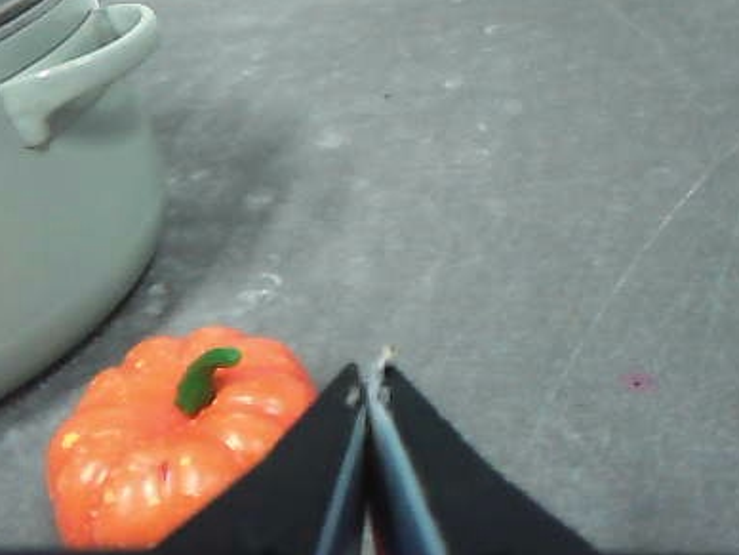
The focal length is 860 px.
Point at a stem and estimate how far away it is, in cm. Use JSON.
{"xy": [195, 391], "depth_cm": 24.0}
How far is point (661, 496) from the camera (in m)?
0.249
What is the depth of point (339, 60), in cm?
57.9
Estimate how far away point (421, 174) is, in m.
0.429
